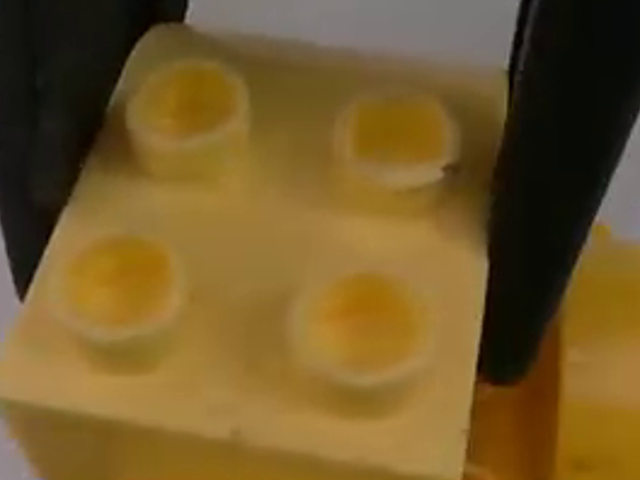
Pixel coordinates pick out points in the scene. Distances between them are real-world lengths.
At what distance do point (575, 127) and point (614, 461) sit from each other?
1.34 inches

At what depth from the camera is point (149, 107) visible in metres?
0.075

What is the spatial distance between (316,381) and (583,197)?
0.89 inches

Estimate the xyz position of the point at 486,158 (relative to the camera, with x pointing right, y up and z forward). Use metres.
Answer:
(0.013, 0.006, 0.075)

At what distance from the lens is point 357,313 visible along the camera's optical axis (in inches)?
2.65

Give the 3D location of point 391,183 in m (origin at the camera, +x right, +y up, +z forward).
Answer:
(0.005, 0.004, 0.071)

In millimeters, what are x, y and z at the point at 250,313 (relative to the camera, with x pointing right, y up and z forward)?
(-5, -5, 67)

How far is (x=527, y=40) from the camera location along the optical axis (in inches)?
2.57

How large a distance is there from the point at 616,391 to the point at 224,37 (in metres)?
0.046

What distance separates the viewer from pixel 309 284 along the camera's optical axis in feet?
0.221

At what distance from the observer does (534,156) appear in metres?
0.065

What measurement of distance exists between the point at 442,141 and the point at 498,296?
0.013 meters

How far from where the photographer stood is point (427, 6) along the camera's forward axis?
0.161 metres

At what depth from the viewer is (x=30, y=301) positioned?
67 mm

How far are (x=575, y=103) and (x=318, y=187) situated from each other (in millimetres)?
21

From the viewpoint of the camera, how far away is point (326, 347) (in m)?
0.065

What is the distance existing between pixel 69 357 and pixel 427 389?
0.025 m

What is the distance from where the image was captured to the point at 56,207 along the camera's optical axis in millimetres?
74
